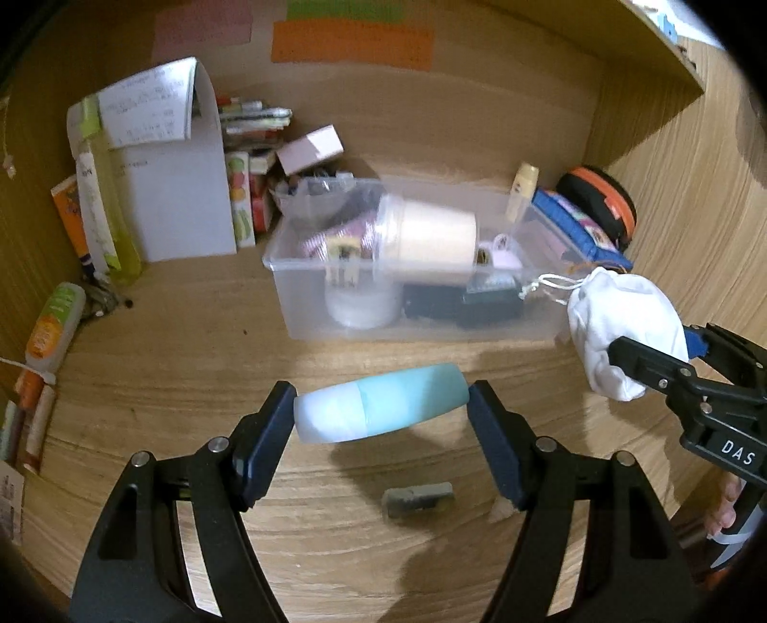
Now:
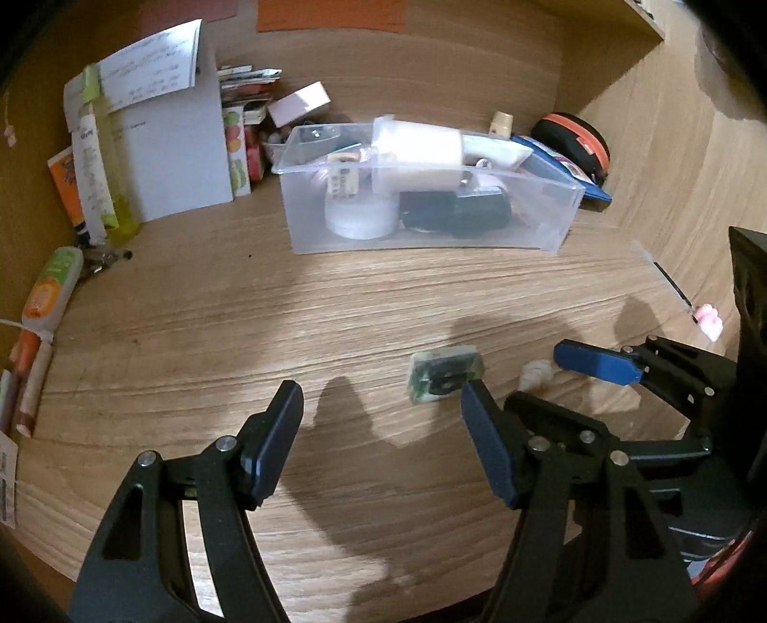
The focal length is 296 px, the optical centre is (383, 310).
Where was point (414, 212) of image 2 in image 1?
[418, 303]
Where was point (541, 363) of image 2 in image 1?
hidden
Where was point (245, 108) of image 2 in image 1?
[250, 155]
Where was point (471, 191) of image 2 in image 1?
[482, 285]
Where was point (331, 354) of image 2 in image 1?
[315, 464]
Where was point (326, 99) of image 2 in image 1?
[340, 148]
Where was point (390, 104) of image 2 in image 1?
[412, 149]
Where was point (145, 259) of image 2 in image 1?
[145, 312]
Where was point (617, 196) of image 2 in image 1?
[639, 262]
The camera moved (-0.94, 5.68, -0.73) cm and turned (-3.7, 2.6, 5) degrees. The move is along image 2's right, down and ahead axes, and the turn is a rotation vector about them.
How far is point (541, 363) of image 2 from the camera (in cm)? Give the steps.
Match in image 1: hidden, so can't triangulate
Depth by eye ≈ 14.7 cm
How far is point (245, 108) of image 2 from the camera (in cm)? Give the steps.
Match in image 1: (250, 155)
Lens distortion: too large to triangulate
Depth by eye ≈ 24.0 cm
